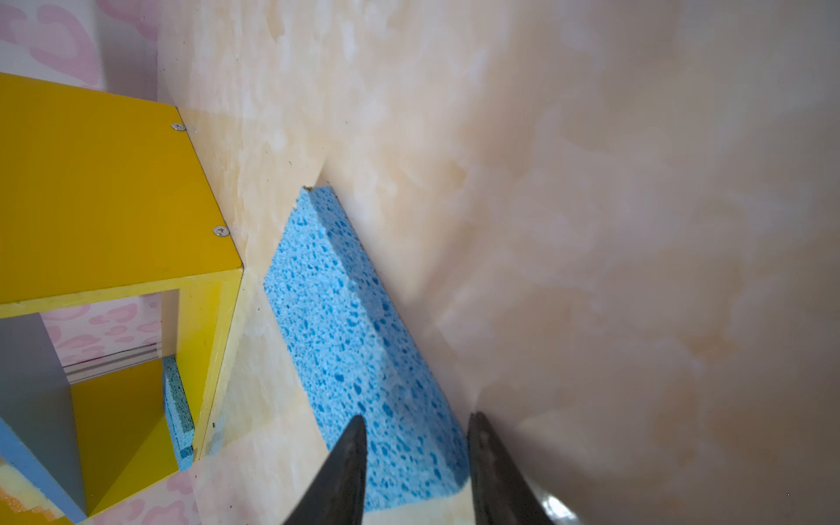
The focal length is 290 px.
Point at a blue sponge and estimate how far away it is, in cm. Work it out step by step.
Position in the image: (363, 370)
Endpoints: (283, 233), (427, 499)
Apparent span = sqrt((427 - 283)^2 + (499 - 233)^2) = 302 px
Physical span: about 11.8 cm
Depth = focal length * physical span / apparent span = 290 * 11.8 / 302 = 11.3 cm
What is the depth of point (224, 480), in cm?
39.5
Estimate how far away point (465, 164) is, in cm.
8.8
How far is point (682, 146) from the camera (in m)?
0.056
